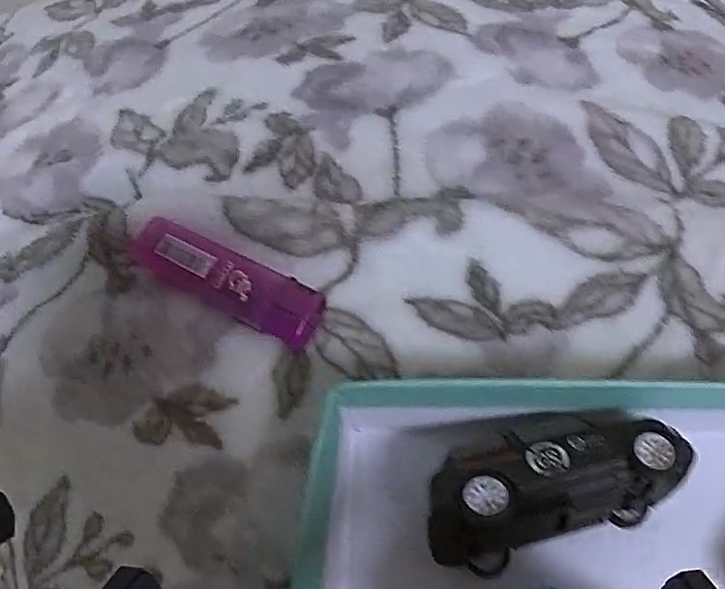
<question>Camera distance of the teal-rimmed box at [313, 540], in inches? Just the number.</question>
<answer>5</answer>
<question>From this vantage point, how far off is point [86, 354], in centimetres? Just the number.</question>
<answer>20</answer>
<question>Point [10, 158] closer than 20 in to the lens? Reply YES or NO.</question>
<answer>YES</answer>
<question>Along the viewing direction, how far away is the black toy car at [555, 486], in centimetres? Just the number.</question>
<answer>13</answer>
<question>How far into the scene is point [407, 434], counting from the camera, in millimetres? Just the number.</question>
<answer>171</answer>
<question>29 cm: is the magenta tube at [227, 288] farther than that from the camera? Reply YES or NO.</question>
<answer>NO</answer>
